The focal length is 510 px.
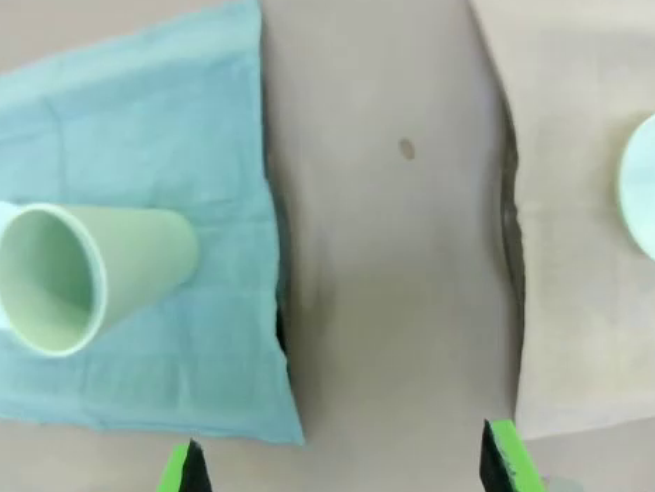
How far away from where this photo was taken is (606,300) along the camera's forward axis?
0.354 meters

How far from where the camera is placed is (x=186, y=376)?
0.395 meters

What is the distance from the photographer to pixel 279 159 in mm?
391

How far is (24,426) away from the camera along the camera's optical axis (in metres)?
0.423

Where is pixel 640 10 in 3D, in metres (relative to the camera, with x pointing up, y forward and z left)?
(0.205, 0.350, -0.271)

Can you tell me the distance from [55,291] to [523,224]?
33.1 centimetres

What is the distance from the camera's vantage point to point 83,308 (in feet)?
1.029

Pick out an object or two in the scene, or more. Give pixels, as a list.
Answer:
- green cup [90,276]

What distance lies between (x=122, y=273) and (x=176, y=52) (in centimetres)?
19.9

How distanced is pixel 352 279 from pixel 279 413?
12.3cm

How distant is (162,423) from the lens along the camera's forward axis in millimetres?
404

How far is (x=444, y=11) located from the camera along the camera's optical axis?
0.375 metres

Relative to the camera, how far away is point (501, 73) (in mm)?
363

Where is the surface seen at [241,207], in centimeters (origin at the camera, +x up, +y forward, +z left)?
(3.0, 38.9, 6.6)
